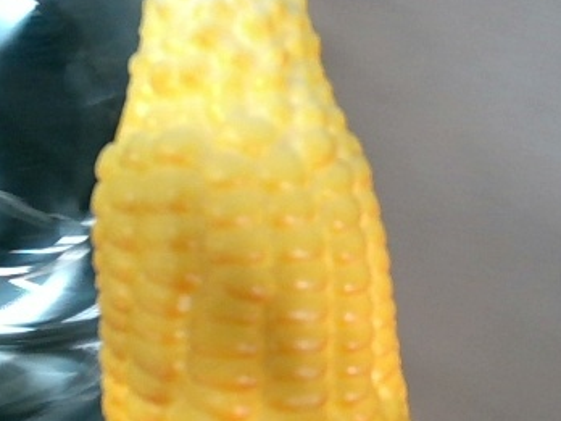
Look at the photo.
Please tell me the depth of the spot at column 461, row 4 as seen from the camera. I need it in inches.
Its depth is about 11.2 in.

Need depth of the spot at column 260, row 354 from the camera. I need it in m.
Roughly 0.083 m.

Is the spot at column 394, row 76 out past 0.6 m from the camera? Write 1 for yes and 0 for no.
0

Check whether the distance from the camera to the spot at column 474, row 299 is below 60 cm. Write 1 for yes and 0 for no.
1

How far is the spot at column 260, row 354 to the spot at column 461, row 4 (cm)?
Close to 24.7 cm.

